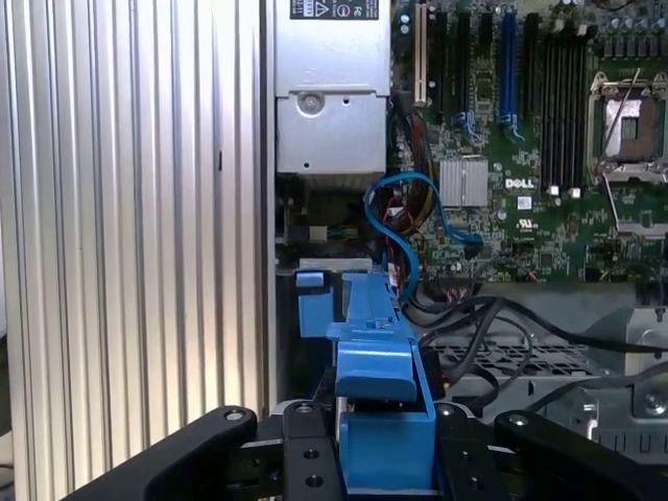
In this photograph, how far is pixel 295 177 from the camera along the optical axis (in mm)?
258

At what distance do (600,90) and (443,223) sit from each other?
189mm

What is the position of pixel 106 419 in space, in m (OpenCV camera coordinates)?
(-0.225, 0.162, 0.408)

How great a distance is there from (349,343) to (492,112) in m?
0.339

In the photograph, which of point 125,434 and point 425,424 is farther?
point 125,434

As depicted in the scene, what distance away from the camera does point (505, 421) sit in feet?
0.340

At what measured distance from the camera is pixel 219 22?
1.280 ft

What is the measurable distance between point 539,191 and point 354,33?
243mm

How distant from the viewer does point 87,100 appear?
0.389 m

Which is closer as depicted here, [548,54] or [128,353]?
[548,54]

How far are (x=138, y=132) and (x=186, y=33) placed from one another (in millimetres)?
104

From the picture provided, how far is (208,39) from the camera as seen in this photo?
15.35 inches

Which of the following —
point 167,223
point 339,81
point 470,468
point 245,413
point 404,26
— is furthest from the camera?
point 167,223

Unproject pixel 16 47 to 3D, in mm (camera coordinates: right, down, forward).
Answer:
(-301, -198, 388)

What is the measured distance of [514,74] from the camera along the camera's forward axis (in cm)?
36.6

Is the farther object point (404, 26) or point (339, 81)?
point (404, 26)

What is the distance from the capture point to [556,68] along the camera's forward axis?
373 mm

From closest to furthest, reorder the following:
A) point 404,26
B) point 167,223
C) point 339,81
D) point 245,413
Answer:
point 245,413 → point 339,81 → point 404,26 → point 167,223

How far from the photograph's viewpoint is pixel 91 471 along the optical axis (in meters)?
0.408

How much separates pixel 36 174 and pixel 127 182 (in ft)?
0.295

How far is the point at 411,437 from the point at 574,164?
1.217 ft

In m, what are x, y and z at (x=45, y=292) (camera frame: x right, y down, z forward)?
(-0.282, 0.036, 0.401)

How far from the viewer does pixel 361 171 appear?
0.239 meters
